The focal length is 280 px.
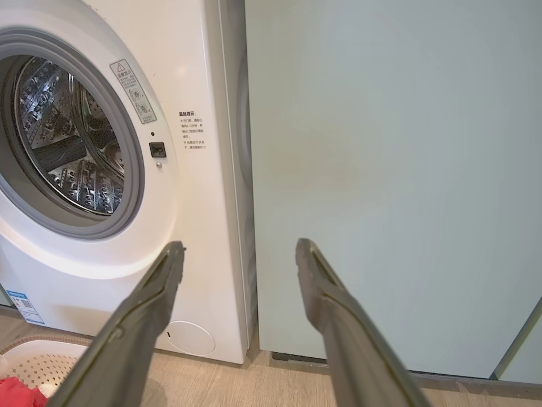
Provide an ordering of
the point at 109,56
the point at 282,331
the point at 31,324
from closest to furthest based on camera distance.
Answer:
1. the point at 109,56
2. the point at 282,331
3. the point at 31,324

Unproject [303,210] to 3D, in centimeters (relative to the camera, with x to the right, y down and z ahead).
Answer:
(4.4, 1.1, 38.7)

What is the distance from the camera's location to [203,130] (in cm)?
33.9

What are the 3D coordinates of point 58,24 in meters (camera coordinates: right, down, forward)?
(-0.268, -0.230, 0.308)

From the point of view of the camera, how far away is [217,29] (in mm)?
294

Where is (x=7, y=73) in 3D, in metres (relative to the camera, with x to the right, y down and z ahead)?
(-0.428, -0.214, 0.383)

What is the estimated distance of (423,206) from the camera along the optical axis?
37.0 cm

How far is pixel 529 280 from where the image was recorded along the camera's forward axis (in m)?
0.408

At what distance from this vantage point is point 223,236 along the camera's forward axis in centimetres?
41.5

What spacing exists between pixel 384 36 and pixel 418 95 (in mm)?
72

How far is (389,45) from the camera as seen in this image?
11.50 inches

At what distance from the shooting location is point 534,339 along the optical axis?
45.8cm

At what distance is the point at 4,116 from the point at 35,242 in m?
0.254

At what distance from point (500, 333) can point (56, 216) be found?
804 millimetres

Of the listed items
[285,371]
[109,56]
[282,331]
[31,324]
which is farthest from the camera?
[31,324]

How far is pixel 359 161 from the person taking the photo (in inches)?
13.77

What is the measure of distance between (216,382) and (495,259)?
0.543m

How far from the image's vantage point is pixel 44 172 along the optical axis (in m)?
0.530

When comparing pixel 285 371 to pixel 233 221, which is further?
pixel 285 371

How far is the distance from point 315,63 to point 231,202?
0.205m

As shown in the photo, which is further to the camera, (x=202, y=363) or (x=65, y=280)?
(x=202, y=363)

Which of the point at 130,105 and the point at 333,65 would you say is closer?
the point at 333,65

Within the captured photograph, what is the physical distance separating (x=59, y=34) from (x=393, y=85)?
0.415 meters
